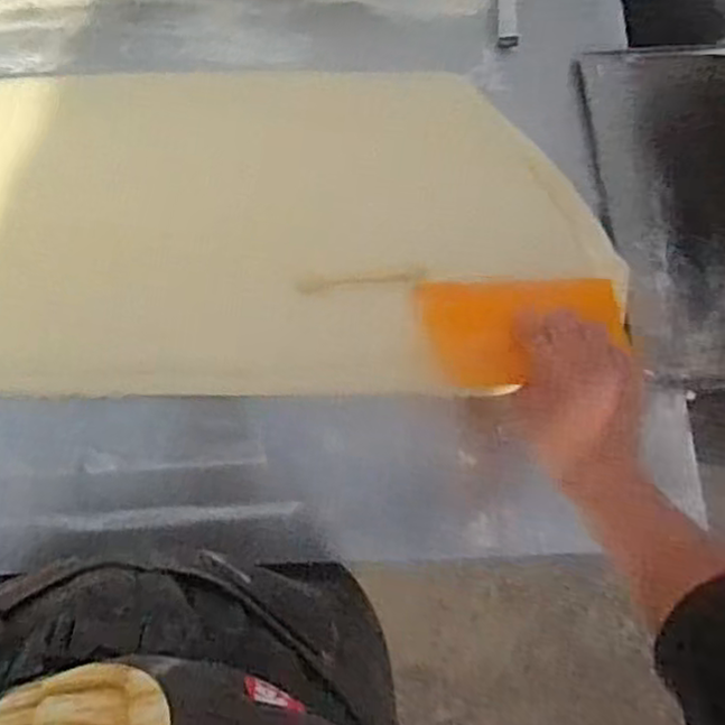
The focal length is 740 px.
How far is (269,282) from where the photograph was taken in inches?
28.46

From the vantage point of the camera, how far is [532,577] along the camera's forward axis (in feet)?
5.312

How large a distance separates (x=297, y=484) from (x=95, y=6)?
52.7 cm

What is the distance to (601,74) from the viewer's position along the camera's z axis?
2.678 ft

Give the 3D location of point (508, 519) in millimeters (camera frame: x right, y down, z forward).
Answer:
(127, 138, 775)

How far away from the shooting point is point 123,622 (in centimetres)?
44.5

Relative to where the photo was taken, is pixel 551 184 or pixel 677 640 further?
pixel 551 184

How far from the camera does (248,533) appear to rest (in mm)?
734

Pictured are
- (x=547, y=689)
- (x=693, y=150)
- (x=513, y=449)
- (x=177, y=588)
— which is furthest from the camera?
(x=547, y=689)

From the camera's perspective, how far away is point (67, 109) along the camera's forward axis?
665mm

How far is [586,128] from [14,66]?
0.607 m

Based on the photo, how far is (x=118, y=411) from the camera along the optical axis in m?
0.709

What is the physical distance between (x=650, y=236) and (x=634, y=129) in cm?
11.4

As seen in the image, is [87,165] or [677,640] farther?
[87,165]

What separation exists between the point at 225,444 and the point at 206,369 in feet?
0.240

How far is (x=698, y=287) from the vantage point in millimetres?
815

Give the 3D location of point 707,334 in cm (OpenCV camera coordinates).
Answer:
(33.5, -3.7, 83.7)

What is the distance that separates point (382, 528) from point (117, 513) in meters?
0.250

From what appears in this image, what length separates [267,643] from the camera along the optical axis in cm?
47.3

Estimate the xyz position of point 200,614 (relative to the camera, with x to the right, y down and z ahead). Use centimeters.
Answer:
(-10.0, 14.8, 47.3)

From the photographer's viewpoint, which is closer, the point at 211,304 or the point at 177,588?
the point at 177,588

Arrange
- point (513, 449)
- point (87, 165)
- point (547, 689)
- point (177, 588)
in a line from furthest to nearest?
point (547, 689), point (513, 449), point (87, 165), point (177, 588)

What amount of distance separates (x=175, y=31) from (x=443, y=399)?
0.455 meters
